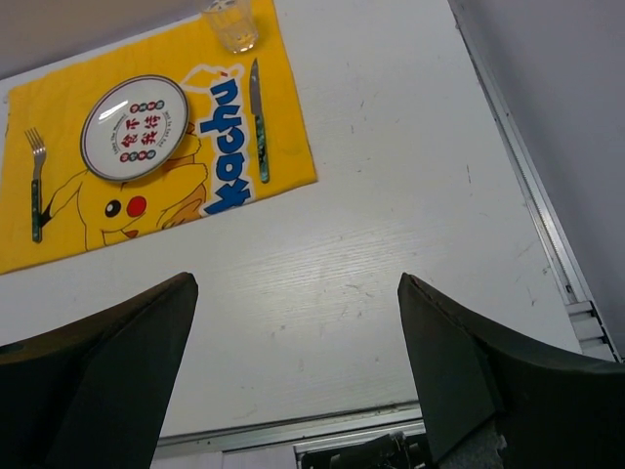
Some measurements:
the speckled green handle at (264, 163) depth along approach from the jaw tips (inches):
14.3
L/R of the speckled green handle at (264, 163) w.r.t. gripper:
left
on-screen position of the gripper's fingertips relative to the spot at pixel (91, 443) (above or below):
above
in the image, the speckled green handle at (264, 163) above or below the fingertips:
above
